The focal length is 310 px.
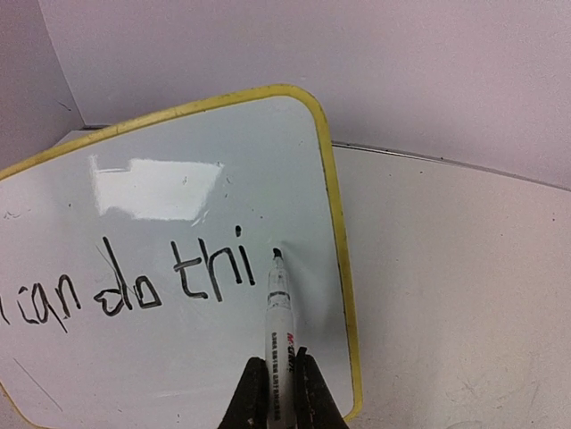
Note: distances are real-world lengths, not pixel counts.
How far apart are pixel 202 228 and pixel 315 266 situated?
0.055 meters

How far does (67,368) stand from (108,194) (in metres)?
0.126

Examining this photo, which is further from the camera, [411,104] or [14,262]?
[411,104]

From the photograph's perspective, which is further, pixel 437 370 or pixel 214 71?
pixel 214 71

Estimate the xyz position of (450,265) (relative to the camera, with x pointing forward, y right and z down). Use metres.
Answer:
(0.280, 0.177, 0.051)

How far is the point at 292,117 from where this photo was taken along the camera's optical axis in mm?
127

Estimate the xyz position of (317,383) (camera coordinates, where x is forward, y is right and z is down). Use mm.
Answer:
(74, 10, 45)

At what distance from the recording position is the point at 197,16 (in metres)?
0.413

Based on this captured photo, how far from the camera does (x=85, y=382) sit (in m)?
0.155

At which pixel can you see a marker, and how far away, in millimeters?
[278,308], 105 millimeters

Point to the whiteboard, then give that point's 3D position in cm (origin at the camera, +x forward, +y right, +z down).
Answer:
(206, 144), at (12.9, -3.1, -3.1)

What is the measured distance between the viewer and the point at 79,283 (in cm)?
14.1

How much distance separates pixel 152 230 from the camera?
136 mm

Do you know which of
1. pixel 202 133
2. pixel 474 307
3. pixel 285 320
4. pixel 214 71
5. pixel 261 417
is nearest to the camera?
pixel 261 417

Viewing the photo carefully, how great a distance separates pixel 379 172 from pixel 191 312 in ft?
1.060

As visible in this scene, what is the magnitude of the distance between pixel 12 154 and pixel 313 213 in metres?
0.771

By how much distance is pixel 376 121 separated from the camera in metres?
0.441

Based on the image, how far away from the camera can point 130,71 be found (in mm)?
538

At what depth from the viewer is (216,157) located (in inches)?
5.14
